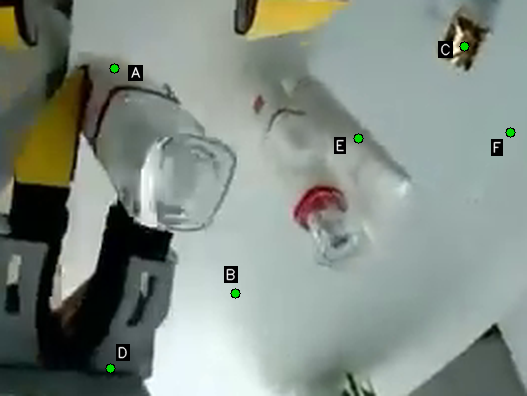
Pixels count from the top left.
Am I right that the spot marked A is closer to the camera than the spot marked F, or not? Yes.
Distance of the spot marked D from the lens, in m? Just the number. 0.171
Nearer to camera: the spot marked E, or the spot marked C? spot marked E
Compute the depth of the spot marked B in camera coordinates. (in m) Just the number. 0.603
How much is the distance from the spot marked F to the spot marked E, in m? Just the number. 0.400
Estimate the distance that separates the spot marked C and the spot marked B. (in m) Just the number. 0.452
